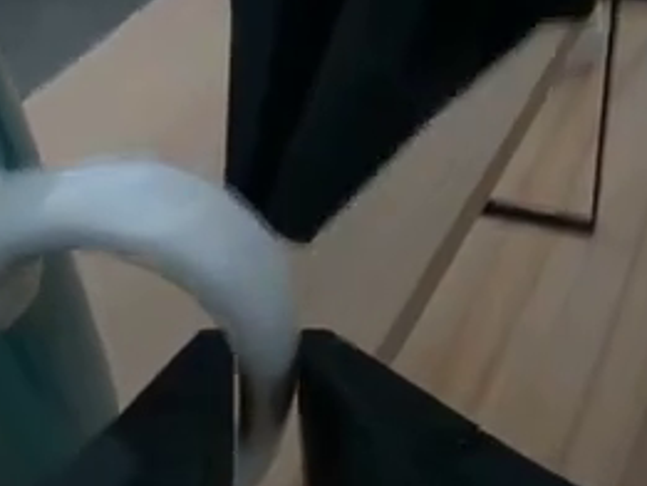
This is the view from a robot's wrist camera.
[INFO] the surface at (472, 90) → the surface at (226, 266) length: 206 mm
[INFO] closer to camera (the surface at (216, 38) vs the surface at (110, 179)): the surface at (110, 179)
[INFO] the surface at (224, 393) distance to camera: 85 mm
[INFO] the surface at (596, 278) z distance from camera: 409 mm
